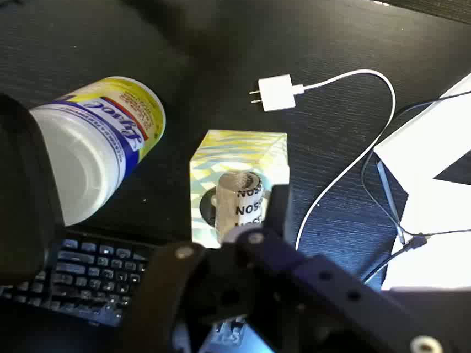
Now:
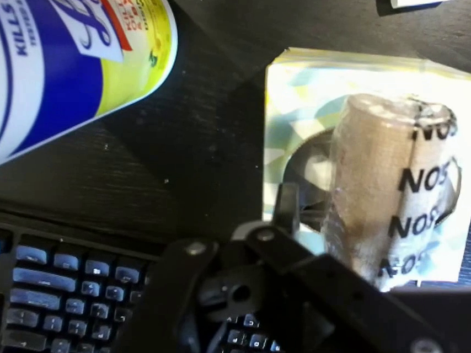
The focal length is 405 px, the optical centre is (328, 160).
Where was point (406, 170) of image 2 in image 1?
[237, 207]
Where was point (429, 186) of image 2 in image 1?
[249, 211]
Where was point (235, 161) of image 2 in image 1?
[183, 188]
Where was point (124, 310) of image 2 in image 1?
[122, 273]
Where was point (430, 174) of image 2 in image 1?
[247, 208]
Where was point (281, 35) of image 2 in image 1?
[205, 122]
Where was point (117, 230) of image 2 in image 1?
[116, 228]
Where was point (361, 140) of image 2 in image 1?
[221, 196]
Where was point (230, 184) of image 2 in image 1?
[181, 201]
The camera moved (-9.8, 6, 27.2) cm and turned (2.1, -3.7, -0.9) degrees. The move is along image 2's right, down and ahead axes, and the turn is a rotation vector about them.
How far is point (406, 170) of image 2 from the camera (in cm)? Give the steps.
Match in image 1: (237, 207)
Lens distortion: small
With the camera's turn undone = (237, 207) rotated by (-2.1, 3.7, 0.9) degrees = (263, 220)
Parallax in x = 263 - 406 = -143 px
Pixels from centre = 263 - 328 = -65 px
Depth = (focal length * move right - pixels from centre * move ahead) / parallax = (405 * (-9.8) - (-65) * 27.2) / (-143) = (-3969 - (-1768)) / (-143) = -2201 / (-143) = 15.4 cm
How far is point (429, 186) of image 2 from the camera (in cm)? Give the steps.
Match in image 1: (249, 211)
Lens distortion: small
With the camera's turn undone = (249, 211) rotated by (-2.1, 3.7, 0.9) degrees = (275, 225)
Parallax in x = 275 - 429 = -154 px
Pixels from centre = 275 - 328 = -53 px
Depth = (focal length * move right - pixels from centre * move ahead) / parallax = (405 * (-9.8) - (-53) * 27.2) / (-154) = (-3969 - (-1441.6)) / (-154) = -2527.4 / (-154) = 16.4 cm
